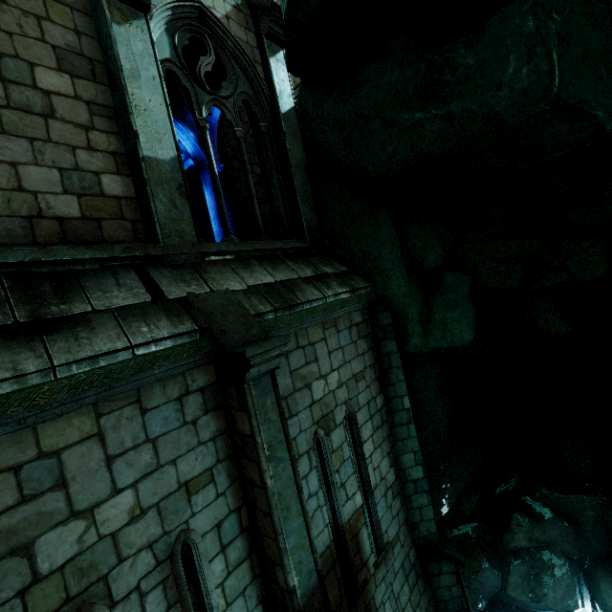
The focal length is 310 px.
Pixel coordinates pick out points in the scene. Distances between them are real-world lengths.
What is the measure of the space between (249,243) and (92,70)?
10.5 ft

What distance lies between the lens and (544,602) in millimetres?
11695

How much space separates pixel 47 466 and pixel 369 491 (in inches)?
215

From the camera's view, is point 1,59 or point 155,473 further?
point 1,59

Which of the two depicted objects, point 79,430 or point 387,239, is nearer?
point 79,430

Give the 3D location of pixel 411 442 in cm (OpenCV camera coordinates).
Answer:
(244, 314, 705)

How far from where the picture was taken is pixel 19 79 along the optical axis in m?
3.75

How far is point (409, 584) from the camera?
21.9 feet

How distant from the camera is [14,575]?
2508 millimetres

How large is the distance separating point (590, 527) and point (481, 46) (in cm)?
1696

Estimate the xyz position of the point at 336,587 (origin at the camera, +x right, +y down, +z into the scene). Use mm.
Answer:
(504, 4713, 5121)

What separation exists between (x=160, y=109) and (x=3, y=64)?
1.71 metres

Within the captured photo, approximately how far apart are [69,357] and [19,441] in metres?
0.78

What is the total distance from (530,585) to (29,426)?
1776 centimetres

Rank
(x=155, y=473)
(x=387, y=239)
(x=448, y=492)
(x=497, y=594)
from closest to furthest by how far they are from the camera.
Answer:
(x=155, y=473)
(x=387, y=239)
(x=448, y=492)
(x=497, y=594)

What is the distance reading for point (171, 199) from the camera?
4.53m

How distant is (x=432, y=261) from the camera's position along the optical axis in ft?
21.1

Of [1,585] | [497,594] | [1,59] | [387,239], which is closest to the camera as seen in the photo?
[1,585]

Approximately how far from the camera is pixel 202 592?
3.61 m

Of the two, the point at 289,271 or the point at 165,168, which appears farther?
the point at 289,271

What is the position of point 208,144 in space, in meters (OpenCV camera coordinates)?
(-1.78, -2.96, 5.62)

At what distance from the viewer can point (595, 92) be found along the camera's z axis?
9.28 ft

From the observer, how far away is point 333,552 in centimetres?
519
